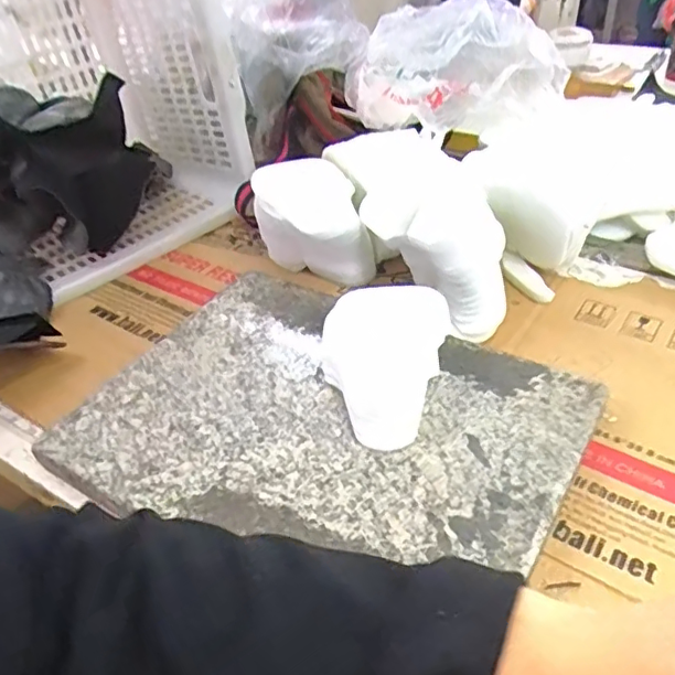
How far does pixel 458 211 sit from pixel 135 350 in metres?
0.372

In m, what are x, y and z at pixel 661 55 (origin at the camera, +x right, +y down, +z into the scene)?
(0.617, -0.537, 1.188)

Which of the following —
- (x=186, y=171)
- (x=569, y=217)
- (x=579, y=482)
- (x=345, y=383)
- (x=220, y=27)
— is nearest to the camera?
(x=579, y=482)

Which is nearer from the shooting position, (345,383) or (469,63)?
(345,383)

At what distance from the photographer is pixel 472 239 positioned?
0.626m

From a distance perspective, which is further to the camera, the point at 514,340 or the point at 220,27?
the point at 220,27

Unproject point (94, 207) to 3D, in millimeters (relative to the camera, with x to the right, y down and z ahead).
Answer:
(-330, -176, 846)

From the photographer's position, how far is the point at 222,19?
2.672 feet

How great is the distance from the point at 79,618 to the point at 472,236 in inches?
19.79

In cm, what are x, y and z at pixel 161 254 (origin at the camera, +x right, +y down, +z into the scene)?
(-22.9, -10.8, 81.2)

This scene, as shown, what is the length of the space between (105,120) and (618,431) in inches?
25.30

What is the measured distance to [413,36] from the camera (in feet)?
2.465

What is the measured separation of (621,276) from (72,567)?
2.099 ft

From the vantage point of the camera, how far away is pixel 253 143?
861 millimetres

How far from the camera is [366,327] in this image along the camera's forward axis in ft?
1.861

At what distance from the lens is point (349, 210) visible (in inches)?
26.55

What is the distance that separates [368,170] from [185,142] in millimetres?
349

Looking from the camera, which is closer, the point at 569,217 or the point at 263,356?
the point at 263,356

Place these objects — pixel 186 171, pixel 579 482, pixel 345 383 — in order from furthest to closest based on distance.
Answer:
pixel 186 171
pixel 345 383
pixel 579 482

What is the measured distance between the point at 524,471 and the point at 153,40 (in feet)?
2.683

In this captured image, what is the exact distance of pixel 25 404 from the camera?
0.643 meters

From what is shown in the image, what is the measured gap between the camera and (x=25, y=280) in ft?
2.302

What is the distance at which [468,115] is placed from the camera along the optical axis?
0.705 m
